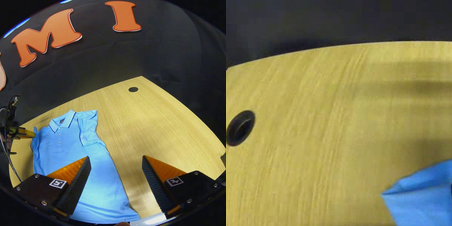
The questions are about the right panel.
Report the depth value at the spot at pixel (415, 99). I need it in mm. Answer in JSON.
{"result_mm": 259}
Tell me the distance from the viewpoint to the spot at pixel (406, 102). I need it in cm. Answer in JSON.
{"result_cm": 26}
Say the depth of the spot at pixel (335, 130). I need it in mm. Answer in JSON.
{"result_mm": 270}
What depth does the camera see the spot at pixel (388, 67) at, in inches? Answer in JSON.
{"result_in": 12}
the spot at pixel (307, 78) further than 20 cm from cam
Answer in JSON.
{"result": true}
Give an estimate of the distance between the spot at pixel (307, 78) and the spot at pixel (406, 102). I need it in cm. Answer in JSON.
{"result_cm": 16}
